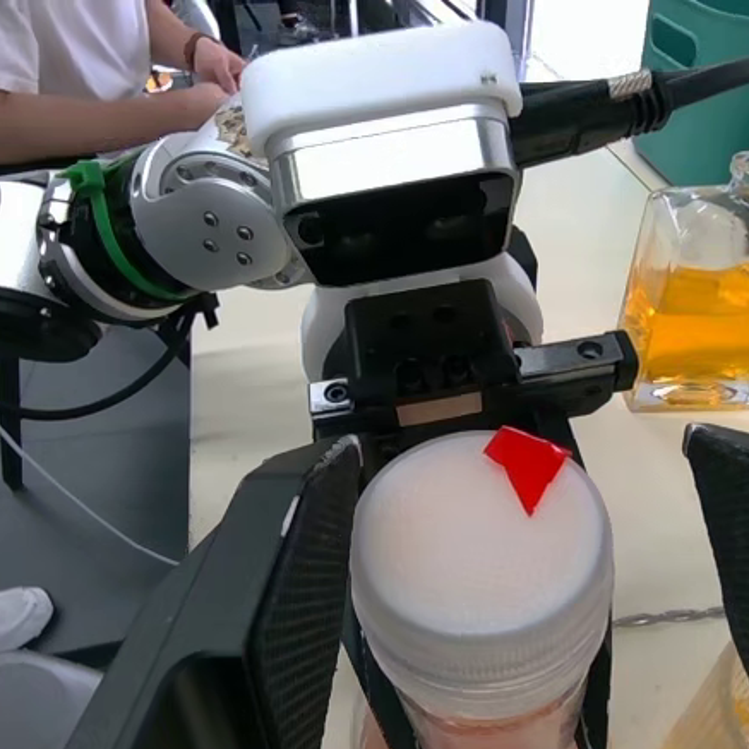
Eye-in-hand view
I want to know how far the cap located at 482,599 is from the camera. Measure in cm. 9.0 centimetres
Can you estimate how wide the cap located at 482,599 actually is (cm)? 3.7 centimetres
